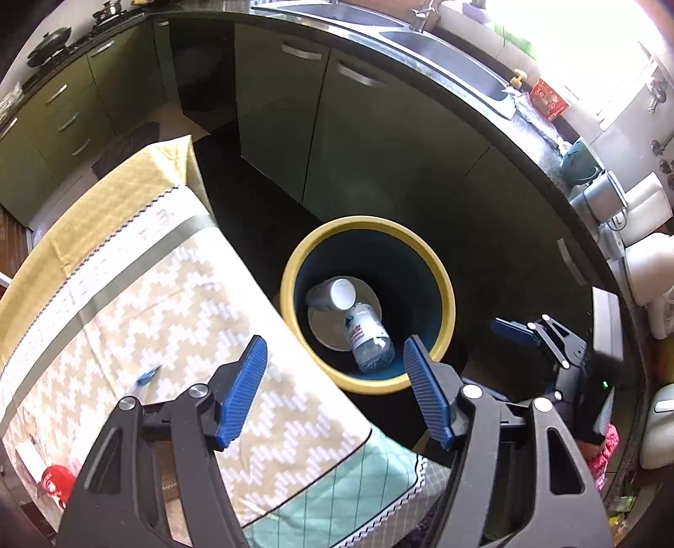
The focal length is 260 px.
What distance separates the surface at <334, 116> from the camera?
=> About 22.7 inches.
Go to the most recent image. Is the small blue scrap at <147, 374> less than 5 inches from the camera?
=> No.
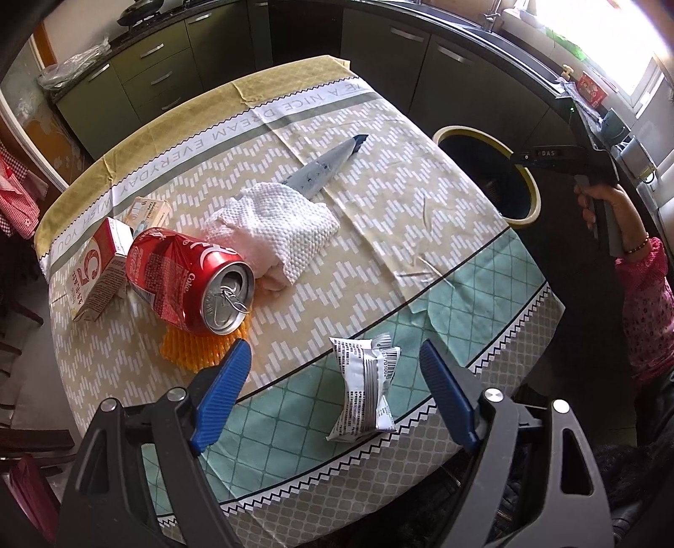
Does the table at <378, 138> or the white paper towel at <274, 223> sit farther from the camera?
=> The table.
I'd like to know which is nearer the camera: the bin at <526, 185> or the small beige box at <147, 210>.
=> The small beige box.
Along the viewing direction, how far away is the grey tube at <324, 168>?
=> About 9.7 inches.
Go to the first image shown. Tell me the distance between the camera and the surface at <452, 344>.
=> About 38.2 inches.
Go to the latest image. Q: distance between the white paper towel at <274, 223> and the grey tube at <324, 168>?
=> About 3.3 inches.
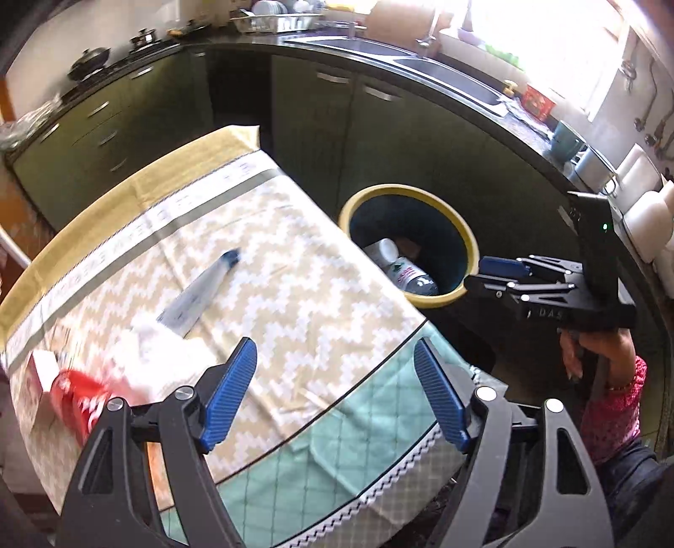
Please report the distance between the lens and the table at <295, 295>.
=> About 10.3 inches.
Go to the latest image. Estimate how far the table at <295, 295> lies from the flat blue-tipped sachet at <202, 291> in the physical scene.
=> About 3.7 inches.
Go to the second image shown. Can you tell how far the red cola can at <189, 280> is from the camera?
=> About 5.7 inches.
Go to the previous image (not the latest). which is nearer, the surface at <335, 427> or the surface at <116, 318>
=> The surface at <335, 427>.
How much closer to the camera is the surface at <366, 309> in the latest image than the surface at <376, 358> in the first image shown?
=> 3.9 inches.
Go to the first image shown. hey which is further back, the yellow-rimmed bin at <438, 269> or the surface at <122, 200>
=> The yellow-rimmed bin at <438, 269>.
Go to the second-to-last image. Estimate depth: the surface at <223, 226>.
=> About 8.7 inches.
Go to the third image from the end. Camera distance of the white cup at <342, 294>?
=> About 15.0 inches.
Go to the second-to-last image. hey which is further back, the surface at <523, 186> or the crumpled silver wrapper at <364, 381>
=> The surface at <523, 186>.
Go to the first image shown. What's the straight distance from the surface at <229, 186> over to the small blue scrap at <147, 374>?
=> About 40.6 inches.
